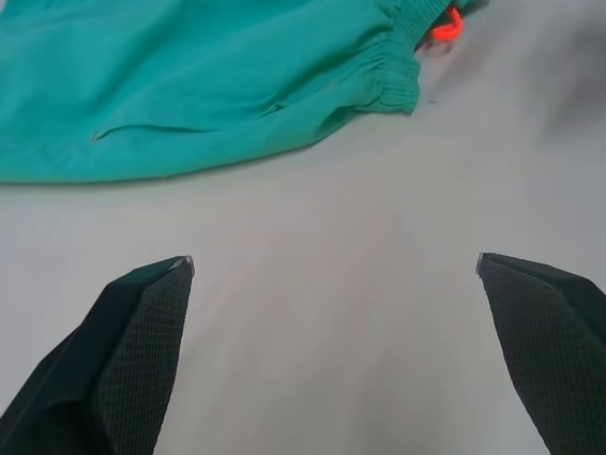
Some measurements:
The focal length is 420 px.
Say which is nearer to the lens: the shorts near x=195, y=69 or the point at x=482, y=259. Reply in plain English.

The point at x=482, y=259.

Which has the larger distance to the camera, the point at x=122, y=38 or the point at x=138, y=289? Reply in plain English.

It's the point at x=122, y=38.

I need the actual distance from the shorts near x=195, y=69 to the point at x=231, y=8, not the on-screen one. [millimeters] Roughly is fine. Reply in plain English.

Close to 63 millimeters.

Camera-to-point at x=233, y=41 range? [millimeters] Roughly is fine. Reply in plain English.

Looks like 261 millimeters.

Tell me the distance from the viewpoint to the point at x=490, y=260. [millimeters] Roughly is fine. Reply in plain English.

Maybe 97 millimeters.

